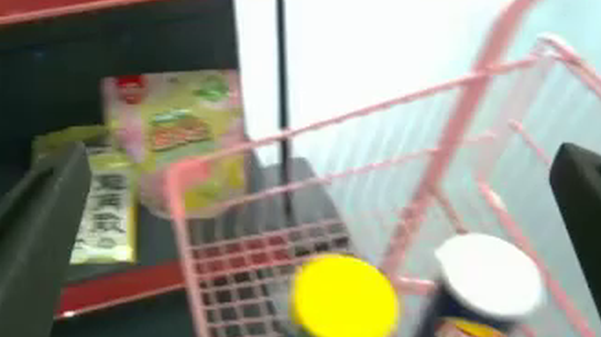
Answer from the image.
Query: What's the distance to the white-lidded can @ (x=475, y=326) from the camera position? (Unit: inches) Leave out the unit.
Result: 16.0
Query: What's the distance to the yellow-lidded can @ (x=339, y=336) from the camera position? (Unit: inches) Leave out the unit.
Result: 14.5
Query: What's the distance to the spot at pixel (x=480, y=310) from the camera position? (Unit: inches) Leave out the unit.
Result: 15.6
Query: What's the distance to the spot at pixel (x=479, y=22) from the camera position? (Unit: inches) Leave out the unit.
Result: 82.3
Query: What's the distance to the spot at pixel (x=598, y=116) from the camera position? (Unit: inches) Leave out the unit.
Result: 63.9
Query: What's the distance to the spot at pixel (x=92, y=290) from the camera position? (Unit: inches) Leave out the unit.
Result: 29.2
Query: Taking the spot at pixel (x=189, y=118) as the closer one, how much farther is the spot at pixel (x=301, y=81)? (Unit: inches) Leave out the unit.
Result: 44.8
